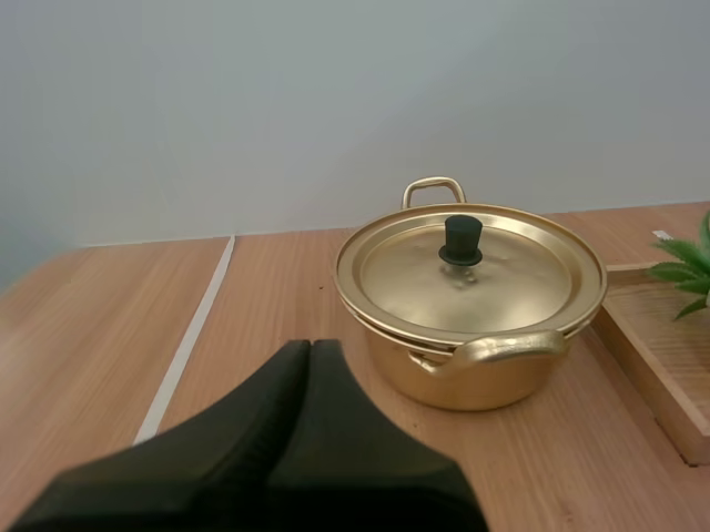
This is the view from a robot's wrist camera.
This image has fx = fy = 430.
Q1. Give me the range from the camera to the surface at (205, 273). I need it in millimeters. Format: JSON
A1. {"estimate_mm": 439}

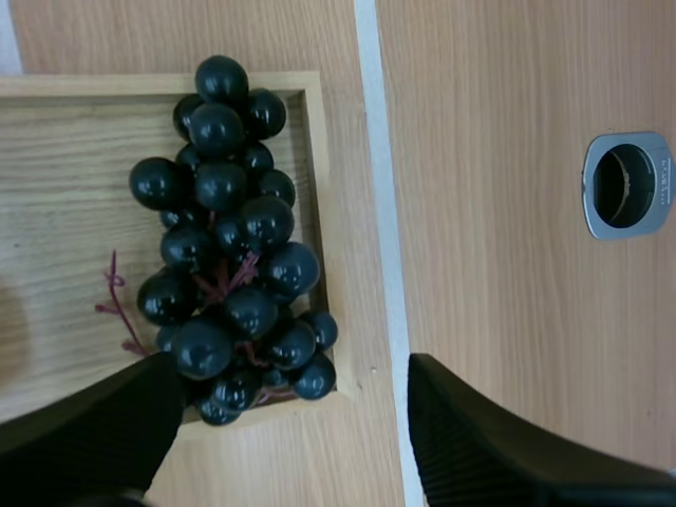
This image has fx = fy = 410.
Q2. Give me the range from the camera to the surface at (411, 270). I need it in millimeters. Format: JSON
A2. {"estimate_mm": 235}

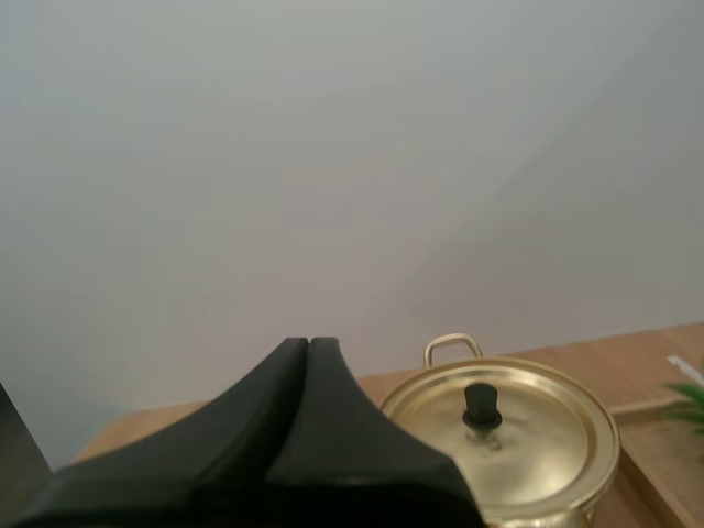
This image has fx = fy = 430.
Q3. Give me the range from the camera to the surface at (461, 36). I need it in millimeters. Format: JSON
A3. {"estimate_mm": 416}

